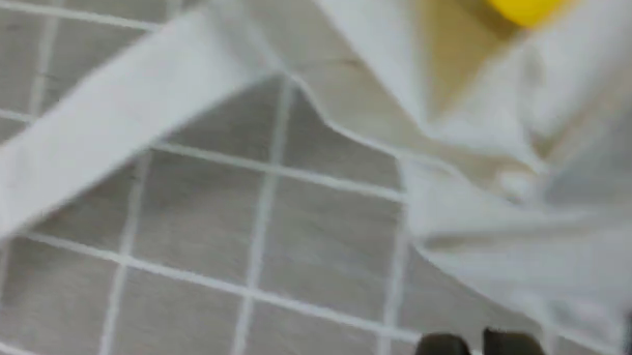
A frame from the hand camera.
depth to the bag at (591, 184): 22.2 cm
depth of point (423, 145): 23.1 cm
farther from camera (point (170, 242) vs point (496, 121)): point (170, 242)
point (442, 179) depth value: 24.1 cm
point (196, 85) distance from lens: 25.1 cm
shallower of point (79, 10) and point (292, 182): point (292, 182)
